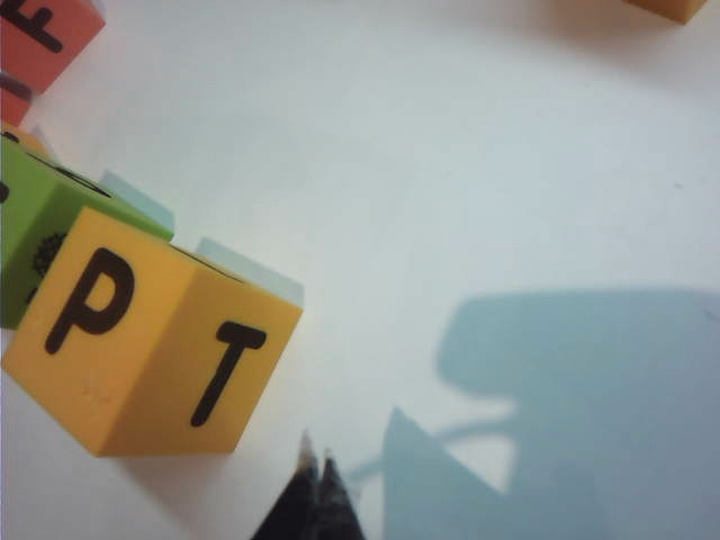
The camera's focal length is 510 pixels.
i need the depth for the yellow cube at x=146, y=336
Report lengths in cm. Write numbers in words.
Twelve centimetres
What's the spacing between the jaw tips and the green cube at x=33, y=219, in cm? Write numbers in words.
Twelve centimetres
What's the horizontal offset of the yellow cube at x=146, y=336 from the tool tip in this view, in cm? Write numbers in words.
Left four centimetres
